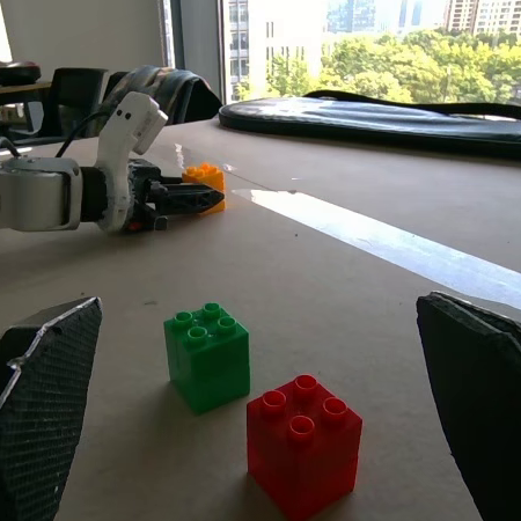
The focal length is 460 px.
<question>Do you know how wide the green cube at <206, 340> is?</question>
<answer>roughly 4.2 centimeters</answer>
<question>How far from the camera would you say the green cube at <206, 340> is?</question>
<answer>roughly 21.4 centimeters</answer>
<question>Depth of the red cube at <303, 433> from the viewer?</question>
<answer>roughly 15.6 centimeters</answer>
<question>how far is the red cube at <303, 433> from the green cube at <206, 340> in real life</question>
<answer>roughly 7.1 centimeters</answer>
